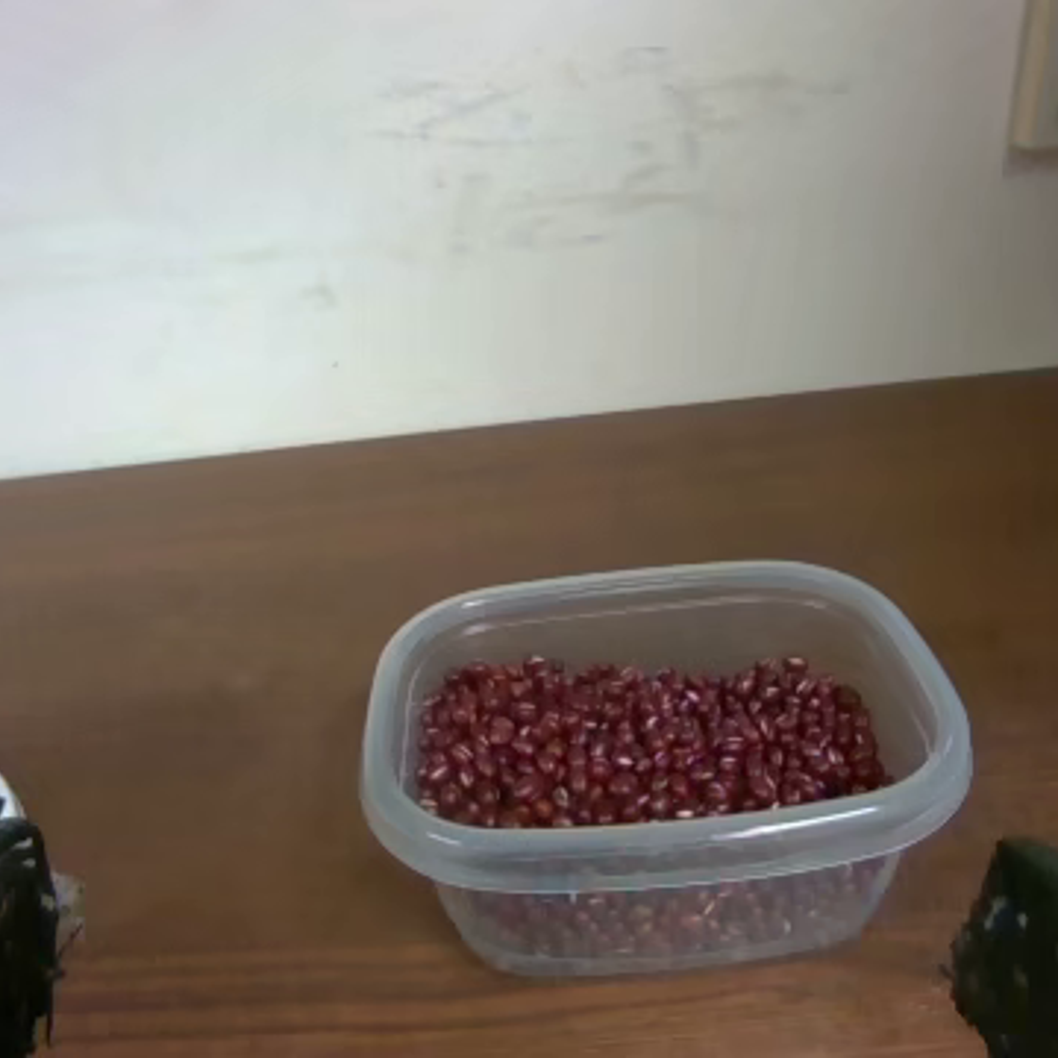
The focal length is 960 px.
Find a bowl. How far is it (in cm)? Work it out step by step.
Position in the image: (639, 897)
Edges: (362, 796), (968, 741)
Span in pixels = √((968 − 362)² + (796 − 741)²) = 608 px
Actual span ≈ 15.5 cm
Distance from the camera = focal length × actual span / span in pixels = 960 × 15.5 / 608 = 24.5 cm
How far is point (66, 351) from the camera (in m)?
0.592
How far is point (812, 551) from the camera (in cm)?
46.0
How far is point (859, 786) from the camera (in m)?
0.273
